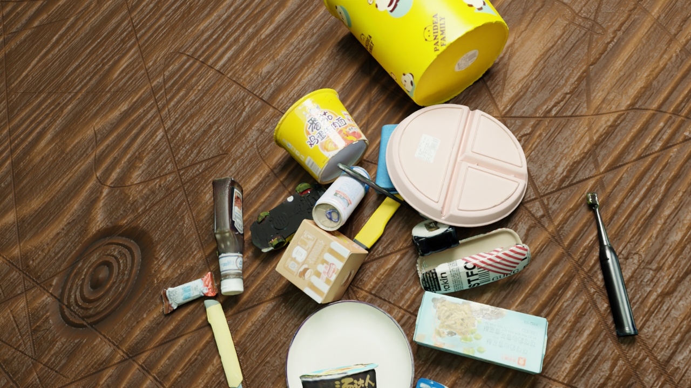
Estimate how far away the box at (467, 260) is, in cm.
74.4
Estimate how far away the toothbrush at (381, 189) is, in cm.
79.5
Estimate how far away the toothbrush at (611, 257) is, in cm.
71.3
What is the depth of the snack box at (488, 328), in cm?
70.6
